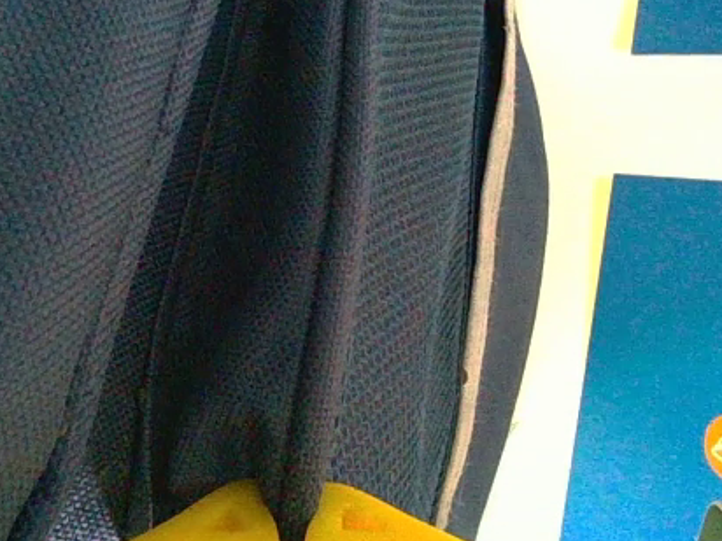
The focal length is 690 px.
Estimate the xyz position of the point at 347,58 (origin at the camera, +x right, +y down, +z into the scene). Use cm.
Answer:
(-0.2, -2.7, 8.9)

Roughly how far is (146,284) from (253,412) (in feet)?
0.089

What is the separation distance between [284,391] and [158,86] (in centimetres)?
4.4

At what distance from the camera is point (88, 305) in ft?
0.281

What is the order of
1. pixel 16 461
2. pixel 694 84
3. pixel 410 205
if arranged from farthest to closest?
1. pixel 694 84
2. pixel 410 205
3. pixel 16 461

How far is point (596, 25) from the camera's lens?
0.667 m

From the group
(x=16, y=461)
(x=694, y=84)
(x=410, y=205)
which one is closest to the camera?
(x=16, y=461)

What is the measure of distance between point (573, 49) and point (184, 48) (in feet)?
2.118

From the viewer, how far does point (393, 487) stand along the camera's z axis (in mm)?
105

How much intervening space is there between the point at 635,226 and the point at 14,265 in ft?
2.113

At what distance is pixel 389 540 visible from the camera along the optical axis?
2.98 inches

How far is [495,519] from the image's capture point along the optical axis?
0.689m

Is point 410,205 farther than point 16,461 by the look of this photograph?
Yes

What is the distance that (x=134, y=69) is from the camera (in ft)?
0.286

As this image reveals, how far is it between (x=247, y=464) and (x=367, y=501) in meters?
0.016

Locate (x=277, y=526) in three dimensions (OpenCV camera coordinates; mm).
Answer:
(-10, 29, 79)

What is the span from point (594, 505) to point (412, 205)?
633 millimetres

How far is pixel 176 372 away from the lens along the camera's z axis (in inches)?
3.88

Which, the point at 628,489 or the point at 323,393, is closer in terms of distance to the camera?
the point at 323,393

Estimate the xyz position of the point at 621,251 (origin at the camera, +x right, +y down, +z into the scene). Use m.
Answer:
(0.236, -0.018, 0.657)

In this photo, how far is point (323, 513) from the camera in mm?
81

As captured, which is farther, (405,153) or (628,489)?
(628,489)

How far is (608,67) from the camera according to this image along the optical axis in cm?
66.2
